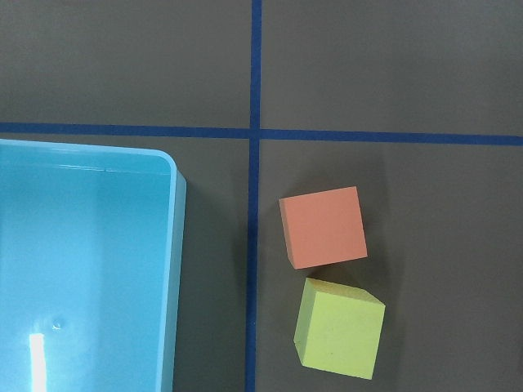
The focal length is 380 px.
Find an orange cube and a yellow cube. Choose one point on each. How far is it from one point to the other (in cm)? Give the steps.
Orange cube: pixel (324, 226), depth ≈ 32.0 cm
Yellow cube: pixel (339, 329), depth ≈ 32.1 cm
Difference across the image ≈ 8.8 cm
Depth difference = 32.1 - 32.0 = 0.1 cm
Distance = √(difference across the image² + depth difference²) = √(8.8² + 0.1²) = 8.8 cm
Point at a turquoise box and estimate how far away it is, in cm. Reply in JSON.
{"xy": [82, 270], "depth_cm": 37.0}
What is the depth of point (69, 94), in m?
0.372
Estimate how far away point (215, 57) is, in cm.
37.6
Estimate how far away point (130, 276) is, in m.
0.372
